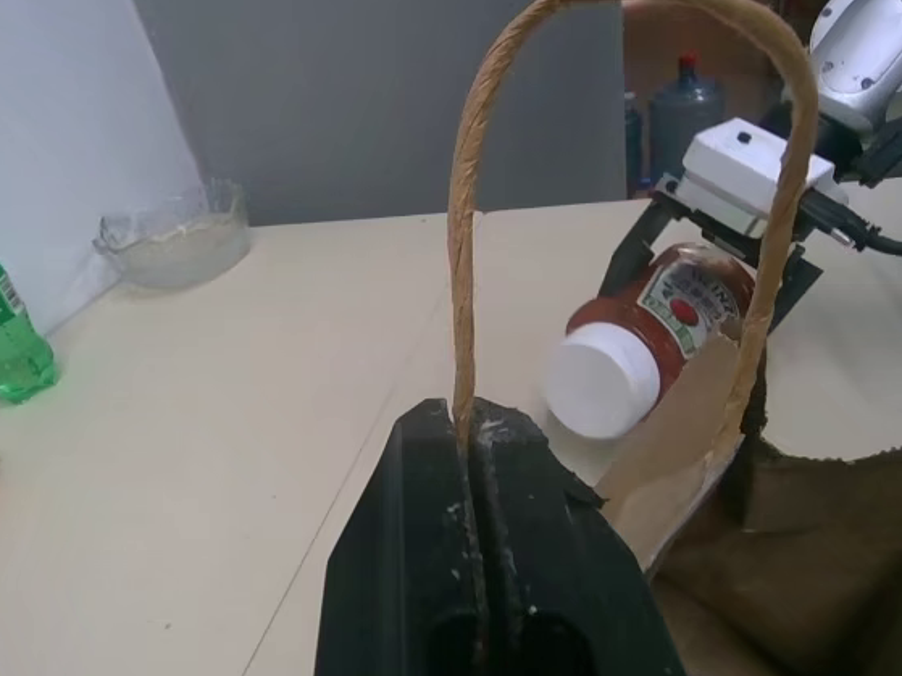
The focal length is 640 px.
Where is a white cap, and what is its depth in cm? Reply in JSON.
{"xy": [604, 373], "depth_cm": 29.3}
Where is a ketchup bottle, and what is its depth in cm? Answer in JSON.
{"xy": [628, 342], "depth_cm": 29.0}
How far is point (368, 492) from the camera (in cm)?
7.5
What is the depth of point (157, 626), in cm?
30.5
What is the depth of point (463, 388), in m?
0.090
